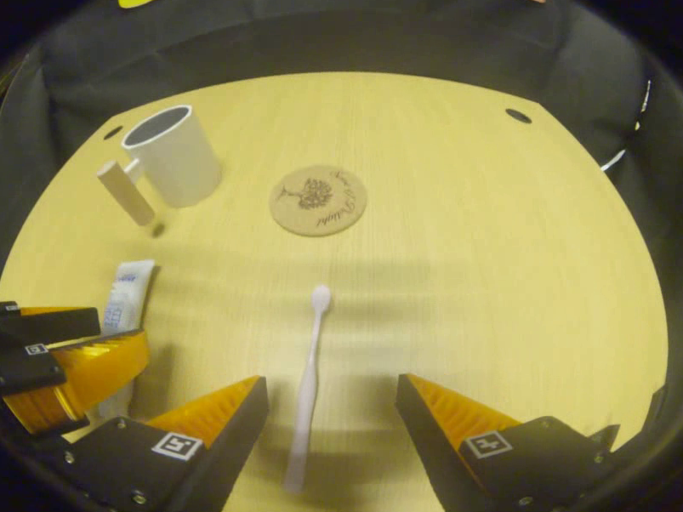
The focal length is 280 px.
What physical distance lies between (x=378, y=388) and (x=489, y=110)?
46.9 cm

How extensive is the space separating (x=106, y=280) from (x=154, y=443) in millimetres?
268

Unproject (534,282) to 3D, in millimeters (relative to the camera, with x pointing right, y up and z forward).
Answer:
(148, -18, 177)

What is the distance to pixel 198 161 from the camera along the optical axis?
23.4cm

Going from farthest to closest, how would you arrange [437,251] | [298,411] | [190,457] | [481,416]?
[437,251], [298,411], [481,416], [190,457]

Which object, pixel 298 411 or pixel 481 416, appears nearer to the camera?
pixel 481 416

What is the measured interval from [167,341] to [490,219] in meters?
0.291

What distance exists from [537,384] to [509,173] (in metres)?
0.232

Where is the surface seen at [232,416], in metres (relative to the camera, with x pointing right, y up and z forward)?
(-0.045, -0.075, 0.092)

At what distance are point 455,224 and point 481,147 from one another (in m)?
0.153

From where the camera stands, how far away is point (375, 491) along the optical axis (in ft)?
0.376

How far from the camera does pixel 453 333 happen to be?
6.46 inches

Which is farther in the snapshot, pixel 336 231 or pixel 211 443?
pixel 336 231

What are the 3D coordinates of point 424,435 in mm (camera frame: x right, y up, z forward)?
(38, -86, 93)

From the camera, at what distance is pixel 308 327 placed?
0.588 ft

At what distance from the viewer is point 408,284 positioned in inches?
7.41

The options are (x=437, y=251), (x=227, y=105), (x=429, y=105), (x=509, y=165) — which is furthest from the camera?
(x=227, y=105)

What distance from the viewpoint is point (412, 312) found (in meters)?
0.176

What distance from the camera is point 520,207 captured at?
0.222 meters

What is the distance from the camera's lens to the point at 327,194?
0.810 ft

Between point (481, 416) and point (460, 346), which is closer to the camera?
point (481, 416)

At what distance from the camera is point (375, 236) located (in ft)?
0.706

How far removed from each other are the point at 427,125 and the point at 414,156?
0.294 feet
